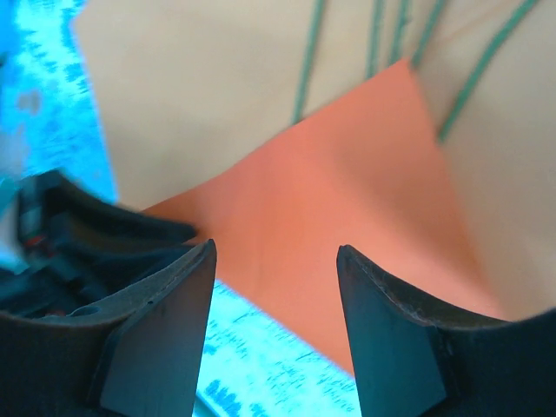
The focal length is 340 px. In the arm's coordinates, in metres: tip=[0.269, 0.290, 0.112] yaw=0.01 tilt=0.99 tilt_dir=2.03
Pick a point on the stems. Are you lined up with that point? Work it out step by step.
Stems: at (309, 62)
Going straight down, the gripper lands at: (356, 234)
Offset right in the image ≈ -0.035 m
Offset up in the image ≈ 0.122 m
Image right, in the arm's axes = (cos(yaw), sin(yaw)) = (cos(0.01), sin(0.01)) = (1.000, 0.010)
Image up, in the arm's axes = (-sin(yaw), cos(yaw)) = (-0.010, 1.000)
Move = offset right × image right + offset up × image up = -0.035 × (1.000, 0.010) + 0.122 × (-0.010, 1.000) = (-0.036, 0.122) m
New position = tip + move = (0.269, 0.290) + (-0.036, 0.122) = (0.233, 0.412) m
Distance to move = √((-0.036)² + 0.122²) = 0.127 m
Lined up (within 0.02 m)? 0.127 ≥ 0.02, so no
